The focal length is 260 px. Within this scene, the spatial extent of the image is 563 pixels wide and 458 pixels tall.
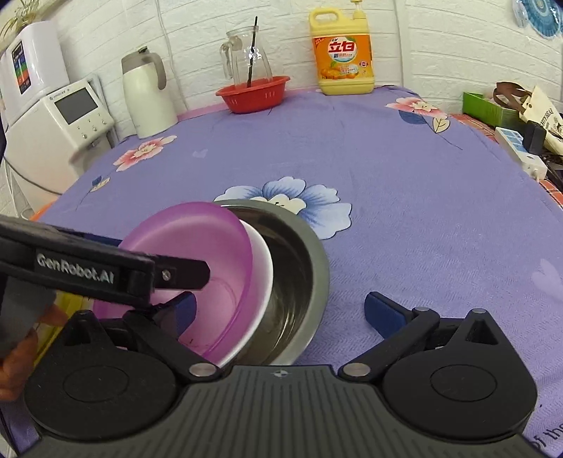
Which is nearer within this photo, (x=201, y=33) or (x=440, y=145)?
(x=440, y=145)

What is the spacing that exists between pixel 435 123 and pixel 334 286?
338 mm

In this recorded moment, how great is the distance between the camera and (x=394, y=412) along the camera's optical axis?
0.132 ft

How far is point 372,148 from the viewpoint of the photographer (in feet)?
1.019

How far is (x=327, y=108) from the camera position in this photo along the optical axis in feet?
1.594

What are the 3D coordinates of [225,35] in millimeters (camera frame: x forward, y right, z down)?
(577, -160, -542)

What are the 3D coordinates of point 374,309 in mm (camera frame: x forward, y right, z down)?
(120, 45, 40)

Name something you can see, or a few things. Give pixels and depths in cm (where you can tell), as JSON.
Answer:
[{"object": "purple bowl", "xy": [196, 254]}, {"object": "white appliance", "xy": [56, 127]}, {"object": "red basket", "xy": [253, 93], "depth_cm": 52.1}, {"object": "yellow detergent bottle", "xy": [343, 53], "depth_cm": 51.0}, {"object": "white kettle", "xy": [147, 94], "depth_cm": 56.9}, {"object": "white bowl", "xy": [261, 267], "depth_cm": 10.6}]

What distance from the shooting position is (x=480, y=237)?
0.551 ft

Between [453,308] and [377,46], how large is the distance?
733 mm

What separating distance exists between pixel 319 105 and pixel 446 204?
1.305 feet

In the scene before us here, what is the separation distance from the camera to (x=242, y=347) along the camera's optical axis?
89 mm

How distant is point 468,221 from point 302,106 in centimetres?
45.3

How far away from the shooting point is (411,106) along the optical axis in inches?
17.39

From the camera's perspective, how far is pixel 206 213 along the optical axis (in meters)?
0.144

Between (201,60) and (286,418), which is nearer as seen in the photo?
(286,418)

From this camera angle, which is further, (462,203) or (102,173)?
(102,173)

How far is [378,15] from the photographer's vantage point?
508mm
